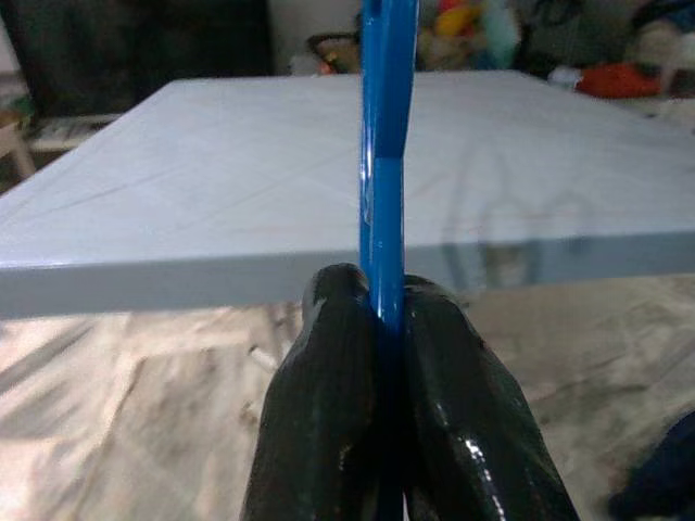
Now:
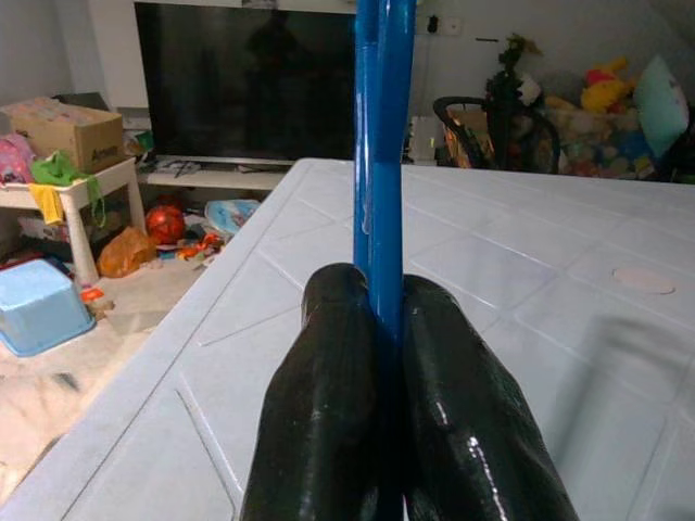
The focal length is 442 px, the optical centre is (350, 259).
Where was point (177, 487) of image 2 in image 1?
[99, 186]
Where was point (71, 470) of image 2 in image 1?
[38, 189]
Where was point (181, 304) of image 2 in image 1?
[87, 145]
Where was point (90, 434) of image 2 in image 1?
[44, 181]
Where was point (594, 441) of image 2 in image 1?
[322, 155]
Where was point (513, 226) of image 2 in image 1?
[329, 97]
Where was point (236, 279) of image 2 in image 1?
[124, 133]
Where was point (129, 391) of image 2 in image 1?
[62, 170]
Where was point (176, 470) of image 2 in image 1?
[97, 183]
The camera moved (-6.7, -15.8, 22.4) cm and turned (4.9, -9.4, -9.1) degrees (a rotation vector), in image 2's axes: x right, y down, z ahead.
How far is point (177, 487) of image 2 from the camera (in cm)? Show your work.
Match in image 1: (99, 186)
Lens distortion: small
With the camera's turn undone = (99, 186) rotated by (-4.9, 9.4, 9.1) degrees = (200, 198)
Disparity in y = 198 - 487 = -289 px
Pixels from centre = 198 - 259 = -61 px
Depth = (focal length × move down - pixels from centre × move ahead) / disparity = (442 × (-15.8) - (-61) × 22.4) / (-289) = (-6983.6 - (-1366.4)) / (-289) = -5617.2 / (-289) = 19.4 cm
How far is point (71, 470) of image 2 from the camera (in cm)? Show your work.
Match in image 1: (38, 189)
Lens distortion: small
With the camera's turn undone = (38, 189) rotated by (-4.9, 9.4, 9.1) degrees = (149, 194)
Disparity in y = 194 - 470 = -276 px
Pixels from centre = 194 - 259 = -65 px
Depth = (focal length × move down - pixels from centre × move ahead) / disparity = (442 × (-15.8) - (-65) × 22.4) / (-276) = (-6983.6 - (-1456)) / (-276) = -5527.6 / (-276) = 20.0 cm
